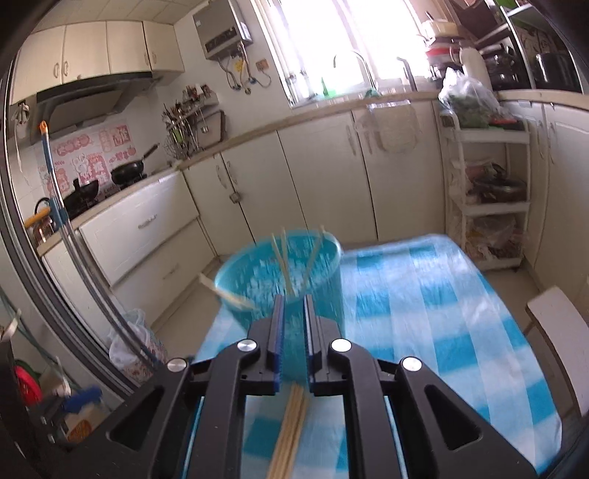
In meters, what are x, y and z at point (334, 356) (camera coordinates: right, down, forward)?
(0.014, 0.038, 0.072)

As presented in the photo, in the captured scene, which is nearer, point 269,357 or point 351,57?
point 269,357

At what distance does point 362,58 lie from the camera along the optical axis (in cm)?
99.7

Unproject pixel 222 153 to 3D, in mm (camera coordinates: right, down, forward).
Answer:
(-409, -528, 1155)

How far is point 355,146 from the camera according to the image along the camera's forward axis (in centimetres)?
92.7

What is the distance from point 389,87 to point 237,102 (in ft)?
3.714

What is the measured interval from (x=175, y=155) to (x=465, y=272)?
6.932 feet

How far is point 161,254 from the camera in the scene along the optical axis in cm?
116.1

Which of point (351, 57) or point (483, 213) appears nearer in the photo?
point (483, 213)

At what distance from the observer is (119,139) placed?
1.281 m

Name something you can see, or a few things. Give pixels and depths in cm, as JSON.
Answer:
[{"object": "white rack", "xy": [485, 192], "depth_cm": 61.1}]

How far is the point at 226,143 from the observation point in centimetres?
111.8

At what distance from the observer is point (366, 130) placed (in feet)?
2.571

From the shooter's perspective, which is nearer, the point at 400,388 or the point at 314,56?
the point at 400,388

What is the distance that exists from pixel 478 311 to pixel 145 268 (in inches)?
53.75

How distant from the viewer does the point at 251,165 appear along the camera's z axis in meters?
1.147

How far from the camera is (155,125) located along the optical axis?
1.579 metres

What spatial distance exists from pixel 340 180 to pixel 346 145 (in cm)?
17.6
